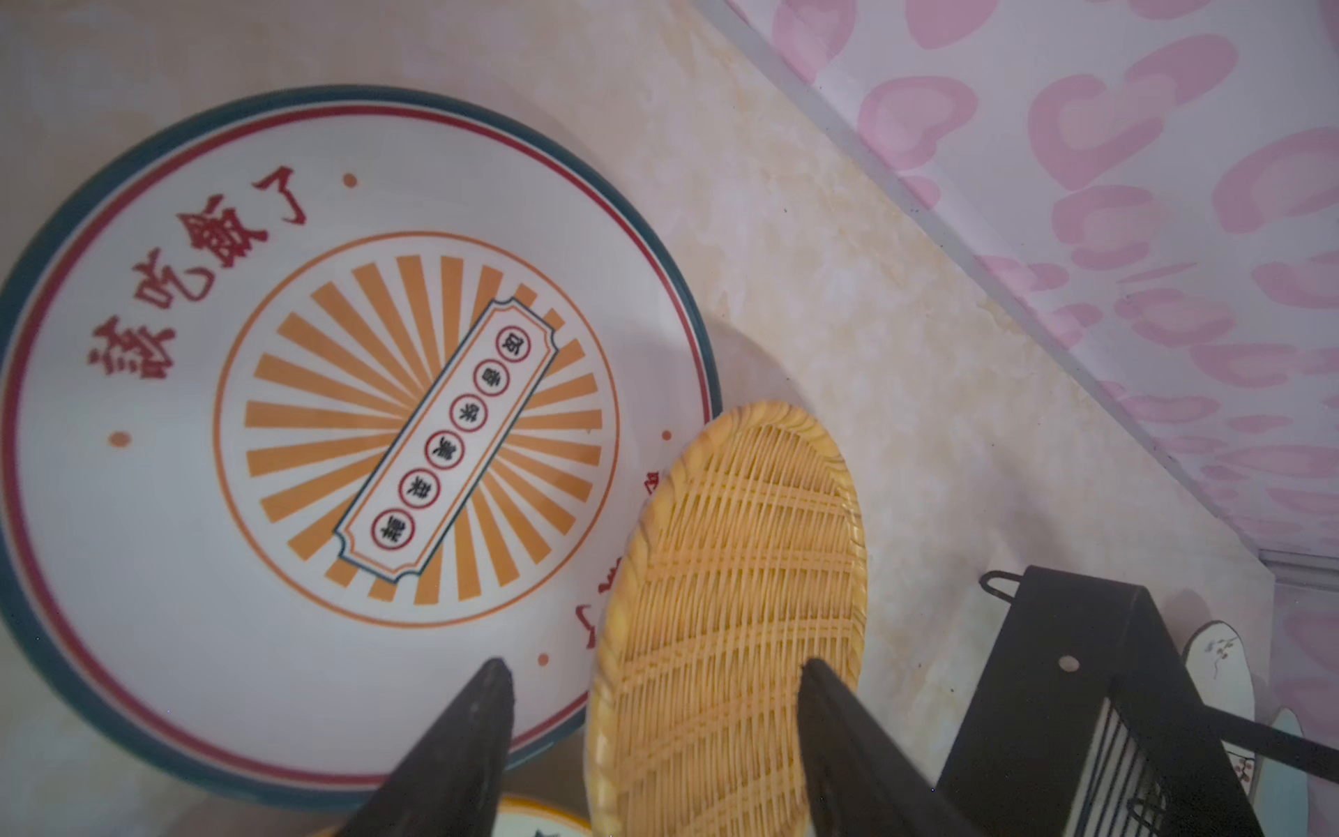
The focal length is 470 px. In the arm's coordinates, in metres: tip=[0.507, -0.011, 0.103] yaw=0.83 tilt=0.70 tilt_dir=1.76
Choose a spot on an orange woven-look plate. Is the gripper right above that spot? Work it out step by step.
Orange woven-look plate: pixel (741, 594)
Going straight down, the gripper lands at: (537, 583)
Error right in the picture: about 0.084 m
Error up in the picture: about -0.012 m
Picture right, in the arm's axes = (cos(yaw), sin(yaw)) = (cos(0.83), sin(0.83)) = (0.675, 0.738)
Picture up, in the arm's axes = (-sin(yaw), cos(yaw)) = (-0.738, 0.675)
Move = error right * picture right + error up * picture up = 0.084 * (0.675, 0.738) + (-0.012) * (-0.738, 0.675) = (0.066, 0.054) m
Goal = tip + move = (0.507, -0.011) + (0.066, 0.054) = (0.573, 0.043) m
Distance to move = sqrt(0.066^2 + 0.054^2) = 0.085 m
Lined up (within 0.02 m)? 0.085 >= 0.02, so no
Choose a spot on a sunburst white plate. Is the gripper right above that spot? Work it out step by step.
Sunburst white plate: pixel (360, 376)
Going straight down, the gripper lands at: (537, 583)
Error right in the picture: about -0.059 m
Error up in the picture: about 0.068 m
Picture right, in the arm's axes = (cos(yaw), sin(yaw)) = (cos(0.83), sin(0.83)) = (0.675, 0.738)
Picture up, in the arm's axes = (-sin(yaw), cos(yaw)) = (-0.738, 0.675)
Move = error right * picture right + error up * picture up = -0.059 * (0.675, 0.738) + 0.068 * (-0.738, 0.675) = (-0.090, 0.002) m
Goal = tip + move = (0.507, -0.011) + (-0.090, 0.002) = (0.417, -0.009) m
Distance to move = sqrt((-0.090)^2 + 0.002^2) = 0.090 m
Lined up (within 0.02 m)? 0.090 >= 0.02, so no
